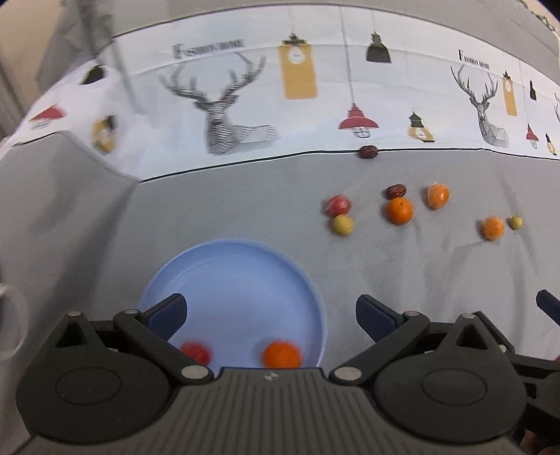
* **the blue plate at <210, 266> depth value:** 28.8 cm
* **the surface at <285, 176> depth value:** 38.4 cm
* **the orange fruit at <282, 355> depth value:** 22.0 cm
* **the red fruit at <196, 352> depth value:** 22.1 cm
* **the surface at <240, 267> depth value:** 28.9 cm
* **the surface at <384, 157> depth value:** 40.8 cm
